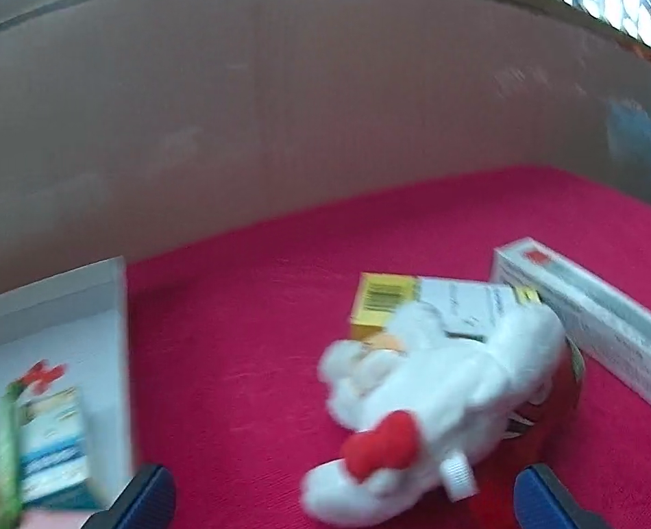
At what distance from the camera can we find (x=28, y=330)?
0.907 feet

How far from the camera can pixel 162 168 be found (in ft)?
1.169

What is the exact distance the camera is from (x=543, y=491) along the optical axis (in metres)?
0.080

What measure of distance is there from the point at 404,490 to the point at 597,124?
786mm

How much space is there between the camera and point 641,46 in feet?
2.305

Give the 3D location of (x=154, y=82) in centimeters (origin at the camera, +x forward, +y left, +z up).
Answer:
(32.2, 14.6, 16.3)

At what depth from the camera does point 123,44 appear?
294 millimetres

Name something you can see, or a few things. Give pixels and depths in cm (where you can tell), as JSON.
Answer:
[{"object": "white tray", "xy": [117, 296]}, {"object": "long white sealant box", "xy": [604, 330], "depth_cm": 21.4}, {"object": "yellow box", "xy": [380, 297], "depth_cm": 25.8}]

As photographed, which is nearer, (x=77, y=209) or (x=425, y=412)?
(x=425, y=412)

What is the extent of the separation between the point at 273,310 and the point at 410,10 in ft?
1.178

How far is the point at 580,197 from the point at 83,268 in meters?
0.561

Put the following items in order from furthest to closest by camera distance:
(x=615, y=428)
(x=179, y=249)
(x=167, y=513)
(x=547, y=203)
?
1. (x=547, y=203)
2. (x=179, y=249)
3. (x=615, y=428)
4. (x=167, y=513)

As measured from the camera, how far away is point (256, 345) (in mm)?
260

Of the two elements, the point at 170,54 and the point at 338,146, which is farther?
the point at 338,146

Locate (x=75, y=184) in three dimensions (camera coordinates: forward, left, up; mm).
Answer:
(320, 216, 79)

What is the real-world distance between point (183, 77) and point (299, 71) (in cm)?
11.0

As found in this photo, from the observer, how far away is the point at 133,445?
6.76 inches

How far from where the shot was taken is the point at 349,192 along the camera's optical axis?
0.464 metres
